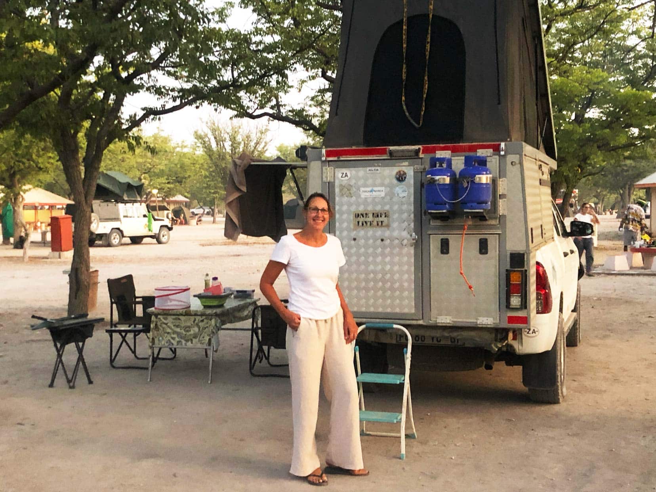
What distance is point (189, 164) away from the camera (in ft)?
258

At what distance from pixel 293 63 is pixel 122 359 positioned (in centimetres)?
821

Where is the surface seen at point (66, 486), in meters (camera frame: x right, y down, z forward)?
(-1.64, 1.51, 5.12)

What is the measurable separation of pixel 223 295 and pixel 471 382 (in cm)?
274

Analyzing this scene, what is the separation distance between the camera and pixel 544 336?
22.0ft

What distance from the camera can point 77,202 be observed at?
491 inches

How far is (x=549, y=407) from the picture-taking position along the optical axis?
23.5ft

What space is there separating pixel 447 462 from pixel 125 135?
353 inches

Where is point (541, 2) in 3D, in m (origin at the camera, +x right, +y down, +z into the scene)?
(4.69, -5.34, 17.89)

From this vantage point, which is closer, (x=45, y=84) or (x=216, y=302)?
(x=216, y=302)

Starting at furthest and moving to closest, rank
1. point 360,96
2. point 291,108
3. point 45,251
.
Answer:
point 45,251 > point 291,108 > point 360,96

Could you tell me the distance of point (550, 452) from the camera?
5.81 metres

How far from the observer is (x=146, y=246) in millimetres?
34094

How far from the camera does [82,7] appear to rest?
35.0 feet

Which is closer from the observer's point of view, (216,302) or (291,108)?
(216,302)

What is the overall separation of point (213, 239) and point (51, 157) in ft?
30.8

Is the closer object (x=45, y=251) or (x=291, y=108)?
(x=291, y=108)

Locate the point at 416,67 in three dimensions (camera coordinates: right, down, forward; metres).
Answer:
(0.83, -1.68, 7.69)

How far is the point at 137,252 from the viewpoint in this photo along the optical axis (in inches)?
1195

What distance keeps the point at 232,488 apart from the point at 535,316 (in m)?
2.91

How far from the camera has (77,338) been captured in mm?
8055

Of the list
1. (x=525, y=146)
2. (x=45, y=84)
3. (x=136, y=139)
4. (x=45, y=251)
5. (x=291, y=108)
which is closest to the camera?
(x=525, y=146)

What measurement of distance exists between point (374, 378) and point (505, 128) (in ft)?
8.50
